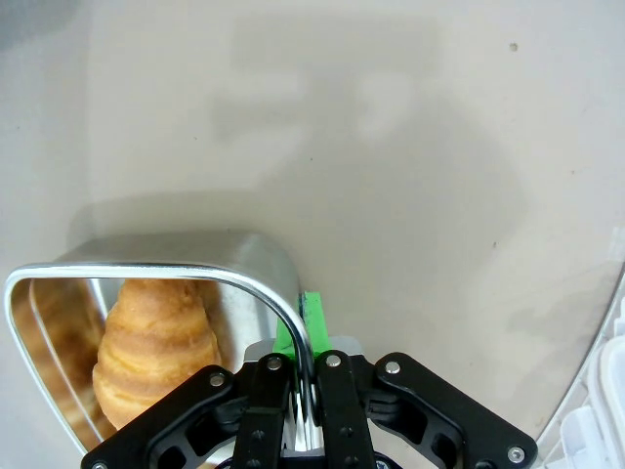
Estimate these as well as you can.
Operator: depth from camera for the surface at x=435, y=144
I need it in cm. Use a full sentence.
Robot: From the lens, the surface at x=435, y=144 is about 13.3 cm away.
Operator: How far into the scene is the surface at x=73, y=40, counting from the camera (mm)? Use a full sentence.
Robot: From the viewpoint of this photo, the surface at x=73, y=40 is 122 mm away.
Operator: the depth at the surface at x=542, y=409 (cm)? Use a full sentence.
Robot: The estimated depth of the surface at x=542, y=409 from the camera is 17.5 cm.
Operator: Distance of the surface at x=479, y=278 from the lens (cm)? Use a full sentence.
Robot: In camera coordinates, the surface at x=479, y=278 has a depth of 15.0 cm.
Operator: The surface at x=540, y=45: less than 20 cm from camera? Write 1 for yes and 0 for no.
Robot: 1
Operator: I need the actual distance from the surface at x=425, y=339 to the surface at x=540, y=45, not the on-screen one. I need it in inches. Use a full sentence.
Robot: The surface at x=425, y=339 and the surface at x=540, y=45 sit about 5.8 in from each other.
